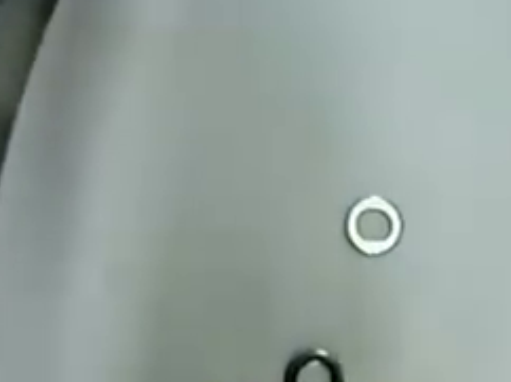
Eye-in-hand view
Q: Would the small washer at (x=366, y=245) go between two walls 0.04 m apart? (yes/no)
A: Yes
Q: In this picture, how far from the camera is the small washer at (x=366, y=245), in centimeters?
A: 14.4 cm
